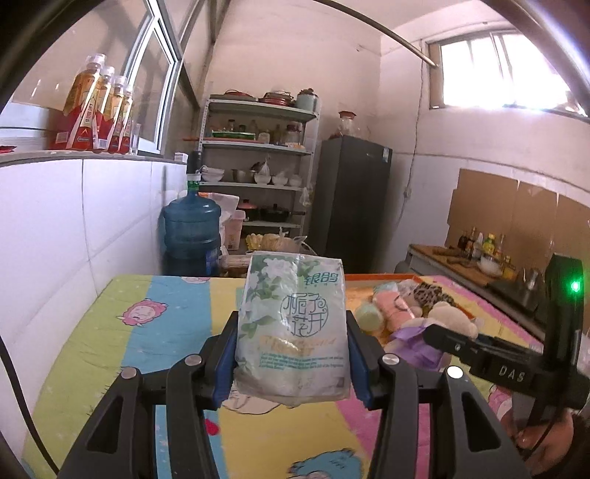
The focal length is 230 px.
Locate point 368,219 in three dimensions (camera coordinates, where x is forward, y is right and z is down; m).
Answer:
(2.058, 0.720, -0.364)

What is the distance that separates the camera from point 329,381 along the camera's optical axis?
87mm

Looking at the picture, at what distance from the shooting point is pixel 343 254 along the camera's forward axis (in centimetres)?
213.5

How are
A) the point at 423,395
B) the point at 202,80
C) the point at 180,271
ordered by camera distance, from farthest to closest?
the point at 202,80, the point at 180,271, the point at 423,395

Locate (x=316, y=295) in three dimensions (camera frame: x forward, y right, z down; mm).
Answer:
(113, 12, 19)

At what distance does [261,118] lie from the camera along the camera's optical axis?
6.308ft

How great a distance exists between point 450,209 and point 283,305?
1910 mm

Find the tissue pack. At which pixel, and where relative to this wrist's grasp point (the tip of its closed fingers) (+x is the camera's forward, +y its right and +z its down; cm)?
(293, 328), offset (-3.1, 0.1, -0.3)

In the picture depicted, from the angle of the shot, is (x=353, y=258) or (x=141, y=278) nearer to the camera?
(x=141, y=278)

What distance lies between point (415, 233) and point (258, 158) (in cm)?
164.9

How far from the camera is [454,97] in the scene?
3.989 ft

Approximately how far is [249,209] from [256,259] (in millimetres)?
1944

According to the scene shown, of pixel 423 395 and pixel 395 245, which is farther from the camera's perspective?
pixel 395 245

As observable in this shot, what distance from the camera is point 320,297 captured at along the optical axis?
11.2cm

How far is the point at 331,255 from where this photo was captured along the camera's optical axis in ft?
6.904

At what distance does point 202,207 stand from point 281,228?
4.166 ft

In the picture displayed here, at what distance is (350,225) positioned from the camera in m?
2.039

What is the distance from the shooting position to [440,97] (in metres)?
1.350
